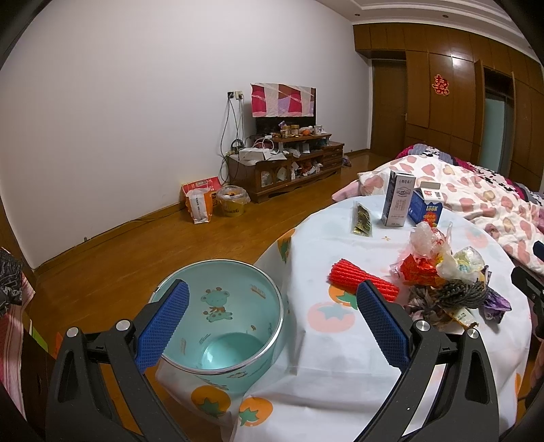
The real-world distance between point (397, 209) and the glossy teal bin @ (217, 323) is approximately 0.50 m.
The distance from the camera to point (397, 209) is 0.43 m.
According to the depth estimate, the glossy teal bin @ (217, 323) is 0.44 m from the camera.
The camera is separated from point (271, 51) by 1.80 m.
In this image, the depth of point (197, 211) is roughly 1.65 m.
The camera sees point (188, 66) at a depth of 1.39 m.
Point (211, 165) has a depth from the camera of 2.00 m.
